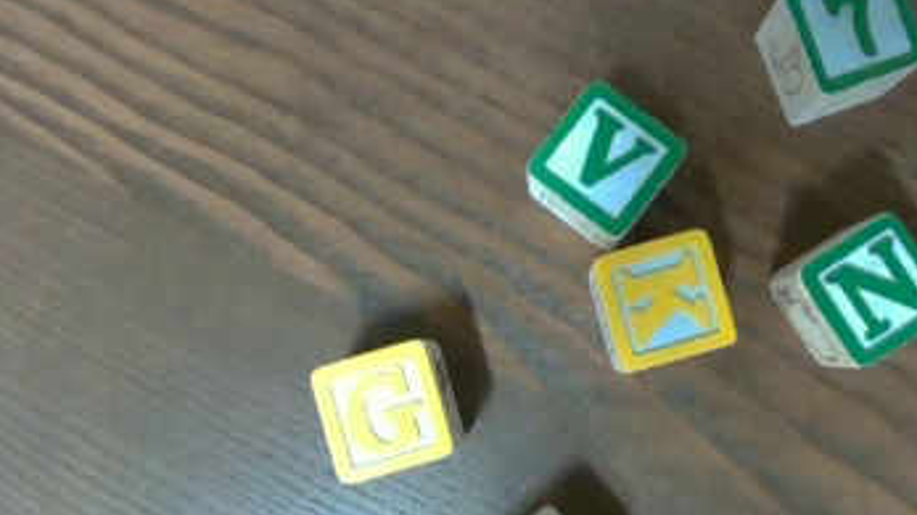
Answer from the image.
in this photo, which way does the block at (839, 38) have to slide to end up at the yellow cube at (664, 307): right or left? left
Going by the picture alone, is the yellow cube at (664, 307) up or down from the block at (839, 38)? One word. down
Based on the image, is the yellow cube at (664, 307) more than 20 mm across? yep
